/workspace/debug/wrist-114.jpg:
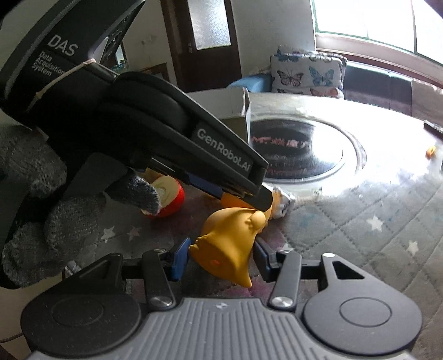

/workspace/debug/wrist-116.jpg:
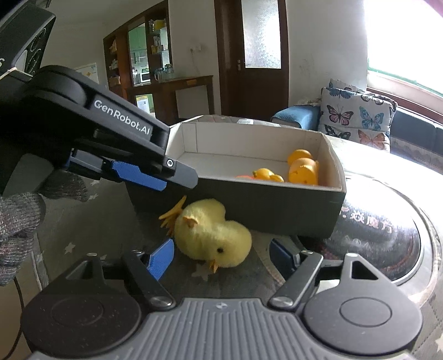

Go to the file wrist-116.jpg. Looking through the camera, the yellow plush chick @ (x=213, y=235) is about 181 mm away.
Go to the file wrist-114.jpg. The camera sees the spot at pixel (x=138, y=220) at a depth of 247 mm.
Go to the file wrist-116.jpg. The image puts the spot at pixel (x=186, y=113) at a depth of 2768 mm.
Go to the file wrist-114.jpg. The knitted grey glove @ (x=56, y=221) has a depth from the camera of 71 mm.
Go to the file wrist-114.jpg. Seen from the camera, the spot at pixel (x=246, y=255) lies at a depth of 152 mm.
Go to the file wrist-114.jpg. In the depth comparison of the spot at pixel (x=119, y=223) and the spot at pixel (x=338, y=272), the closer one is the spot at pixel (x=338, y=272).
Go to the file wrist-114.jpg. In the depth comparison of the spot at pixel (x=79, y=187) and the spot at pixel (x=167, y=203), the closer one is the spot at pixel (x=79, y=187).
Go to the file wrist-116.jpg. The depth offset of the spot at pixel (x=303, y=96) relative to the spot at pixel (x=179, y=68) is -670 mm.
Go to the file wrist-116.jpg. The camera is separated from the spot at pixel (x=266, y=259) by 209 mm.
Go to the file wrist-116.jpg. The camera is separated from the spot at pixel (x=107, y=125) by 79 mm.
